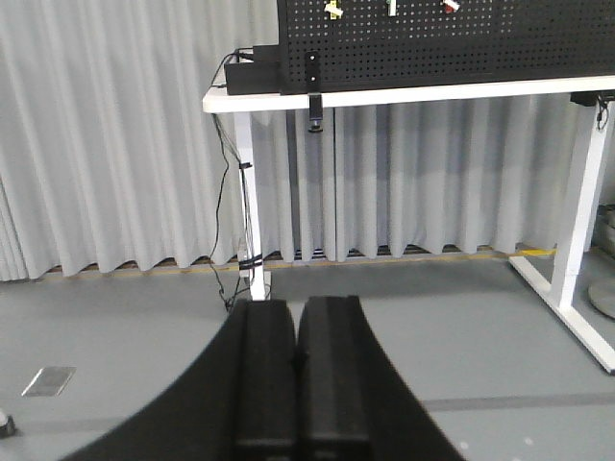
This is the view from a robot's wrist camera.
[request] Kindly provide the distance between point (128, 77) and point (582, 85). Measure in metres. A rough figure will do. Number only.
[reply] 1.5
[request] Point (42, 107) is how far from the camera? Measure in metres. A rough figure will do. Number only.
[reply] 1.8
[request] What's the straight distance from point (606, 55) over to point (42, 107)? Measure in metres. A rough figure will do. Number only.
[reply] 1.8
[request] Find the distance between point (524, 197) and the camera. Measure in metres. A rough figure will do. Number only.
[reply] 2.0
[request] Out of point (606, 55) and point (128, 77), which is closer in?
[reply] point (606, 55)
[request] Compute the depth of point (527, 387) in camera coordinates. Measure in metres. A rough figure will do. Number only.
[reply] 1.4
